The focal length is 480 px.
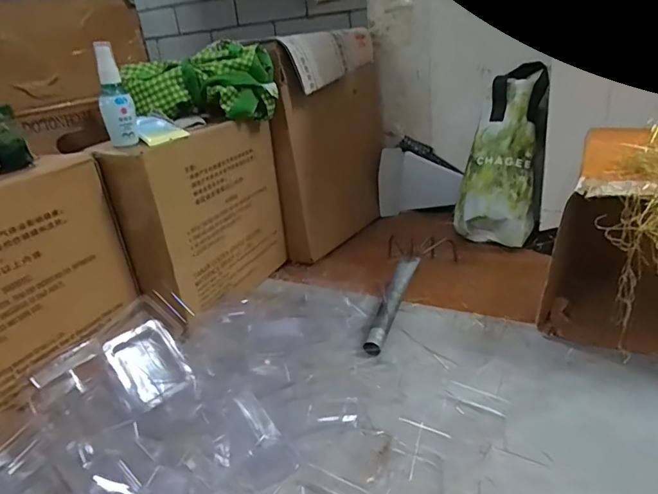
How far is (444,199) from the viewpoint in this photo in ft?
3.50

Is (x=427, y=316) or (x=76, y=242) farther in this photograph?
(x=427, y=316)

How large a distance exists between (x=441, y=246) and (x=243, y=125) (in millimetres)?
399

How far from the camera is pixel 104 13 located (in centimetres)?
78.6

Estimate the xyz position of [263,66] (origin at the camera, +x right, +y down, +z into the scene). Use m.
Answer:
(-0.098, -0.268, 0.715)

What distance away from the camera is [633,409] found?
1.597 feet

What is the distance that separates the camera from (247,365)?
22.39 inches

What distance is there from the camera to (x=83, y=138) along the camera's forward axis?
2.552 ft

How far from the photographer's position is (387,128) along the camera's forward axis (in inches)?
43.00

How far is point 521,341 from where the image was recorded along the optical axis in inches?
23.75

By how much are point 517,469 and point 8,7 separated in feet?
2.82

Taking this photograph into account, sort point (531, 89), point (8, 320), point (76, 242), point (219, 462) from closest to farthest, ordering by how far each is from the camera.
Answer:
1. point (219, 462)
2. point (8, 320)
3. point (76, 242)
4. point (531, 89)

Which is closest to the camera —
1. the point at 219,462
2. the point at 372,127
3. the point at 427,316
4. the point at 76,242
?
the point at 219,462

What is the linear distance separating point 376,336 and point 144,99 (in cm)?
47.6

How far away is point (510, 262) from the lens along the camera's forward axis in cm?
83.1

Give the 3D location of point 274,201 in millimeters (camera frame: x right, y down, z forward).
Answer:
(-94, -78, 830)

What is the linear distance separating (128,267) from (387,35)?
0.71 metres

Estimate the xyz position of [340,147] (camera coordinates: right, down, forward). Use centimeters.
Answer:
(2.3, -19.5, 94.2)

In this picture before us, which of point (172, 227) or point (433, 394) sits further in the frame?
point (172, 227)

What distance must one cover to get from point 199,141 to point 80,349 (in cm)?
30.2

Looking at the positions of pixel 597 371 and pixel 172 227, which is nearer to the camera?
pixel 597 371

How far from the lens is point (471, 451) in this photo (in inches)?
18.12

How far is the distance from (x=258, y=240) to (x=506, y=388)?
0.45 m
